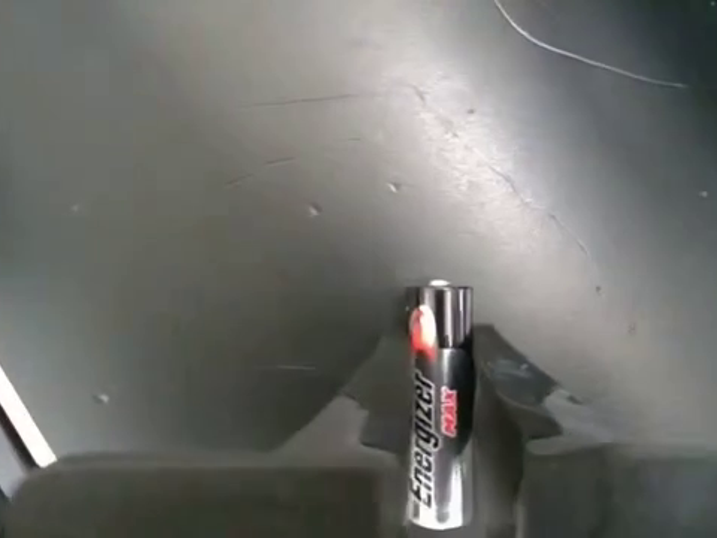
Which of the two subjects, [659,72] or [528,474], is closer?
[528,474]

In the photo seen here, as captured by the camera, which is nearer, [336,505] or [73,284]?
[336,505]

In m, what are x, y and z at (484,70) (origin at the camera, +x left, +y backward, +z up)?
(-0.031, -0.118, 0.049)

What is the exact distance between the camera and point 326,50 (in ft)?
0.42

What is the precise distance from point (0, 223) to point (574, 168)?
147 millimetres

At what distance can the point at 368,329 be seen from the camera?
0.406 feet

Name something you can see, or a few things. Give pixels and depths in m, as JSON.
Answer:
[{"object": "silver-and-black battery", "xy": [439, 404], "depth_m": 0.093}]

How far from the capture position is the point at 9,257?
0.13 m

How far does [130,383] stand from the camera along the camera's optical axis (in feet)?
0.42

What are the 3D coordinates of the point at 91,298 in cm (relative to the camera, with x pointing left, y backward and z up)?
(7.0, -12.8, -0.8)

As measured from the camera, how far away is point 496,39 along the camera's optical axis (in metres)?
0.12

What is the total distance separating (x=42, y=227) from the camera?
0.13 m

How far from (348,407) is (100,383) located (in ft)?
0.29

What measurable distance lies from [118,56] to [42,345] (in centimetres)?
8.0

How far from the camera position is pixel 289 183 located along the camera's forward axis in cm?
12.7

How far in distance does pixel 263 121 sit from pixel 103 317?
2.61 inches

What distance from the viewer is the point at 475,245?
0.12m

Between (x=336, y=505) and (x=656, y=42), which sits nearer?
(x=336, y=505)
